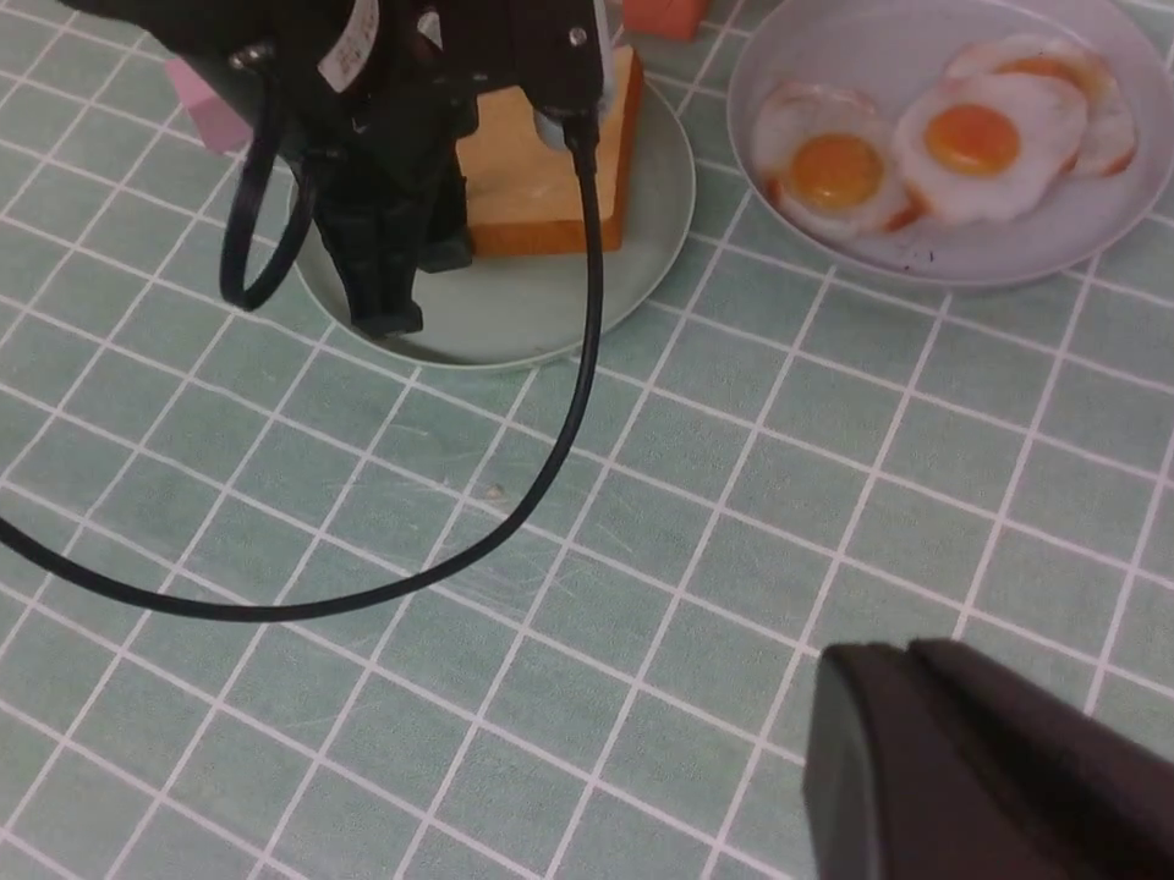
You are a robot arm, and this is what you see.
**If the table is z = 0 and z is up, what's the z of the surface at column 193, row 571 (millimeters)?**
0 millimetres

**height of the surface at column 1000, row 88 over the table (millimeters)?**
16 millimetres

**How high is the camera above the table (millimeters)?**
421 millimetres

